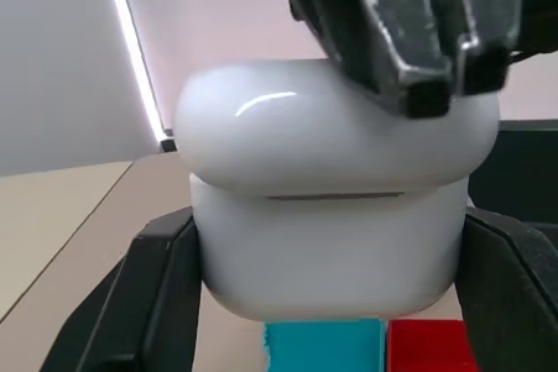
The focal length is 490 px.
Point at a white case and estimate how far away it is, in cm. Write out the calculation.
Location: (335, 208)
Opposite edges: (191, 193), (467, 186)
Span in the image = sqrt((467 - 191)^2 + (193 - 186)^2) = 276 px
True span ≈ 4.7 cm
Distance = focal length * true span / span in the image = 490 * 4.7 / 276 = 8.3 cm
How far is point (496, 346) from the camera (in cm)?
7.7
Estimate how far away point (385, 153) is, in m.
0.070
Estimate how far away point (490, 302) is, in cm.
7.9
